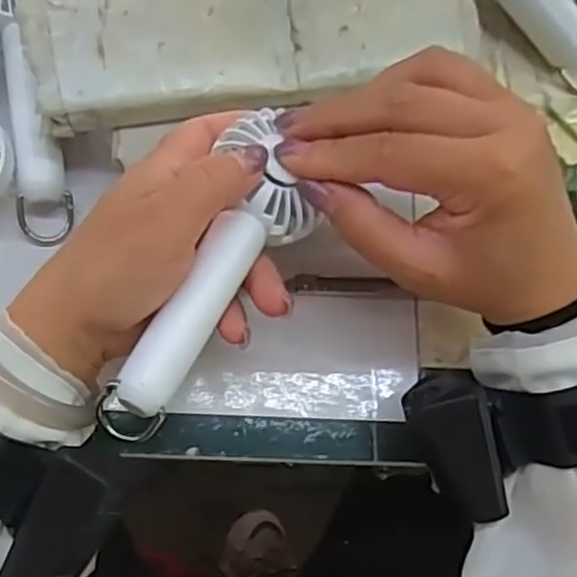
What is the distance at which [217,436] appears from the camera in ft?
1.114

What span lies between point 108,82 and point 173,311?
122 mm

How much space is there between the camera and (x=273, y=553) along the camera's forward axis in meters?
0.798

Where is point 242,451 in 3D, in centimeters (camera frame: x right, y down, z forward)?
(-2.4, 8.2, 33.9)

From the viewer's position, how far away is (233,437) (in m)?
0.341

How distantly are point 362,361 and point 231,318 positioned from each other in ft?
0.311

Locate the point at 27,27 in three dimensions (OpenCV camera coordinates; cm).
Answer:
(-12.8, -12.5, 33.6)

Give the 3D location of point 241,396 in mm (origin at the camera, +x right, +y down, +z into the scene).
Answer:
(-25, 56, 349)

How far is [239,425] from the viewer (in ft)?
1.127

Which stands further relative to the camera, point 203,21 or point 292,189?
point 203,21

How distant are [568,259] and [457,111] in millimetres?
79

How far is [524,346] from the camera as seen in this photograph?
30.9 centimetres

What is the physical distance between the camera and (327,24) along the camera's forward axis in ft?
1.192

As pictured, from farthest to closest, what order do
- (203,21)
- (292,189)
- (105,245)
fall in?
(203,21) → (292,189) → (105,245)

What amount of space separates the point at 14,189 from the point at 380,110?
18.5 centimetres

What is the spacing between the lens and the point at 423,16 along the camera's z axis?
1.210 feet

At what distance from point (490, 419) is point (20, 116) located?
273mm

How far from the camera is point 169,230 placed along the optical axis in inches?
10.73

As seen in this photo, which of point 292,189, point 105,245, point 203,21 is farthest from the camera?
point 203,21

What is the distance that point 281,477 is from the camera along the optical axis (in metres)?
0.952

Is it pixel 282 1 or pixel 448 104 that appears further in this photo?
pixel 282 1

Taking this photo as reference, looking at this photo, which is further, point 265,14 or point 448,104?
point 265,14

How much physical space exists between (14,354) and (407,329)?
0.202 metres
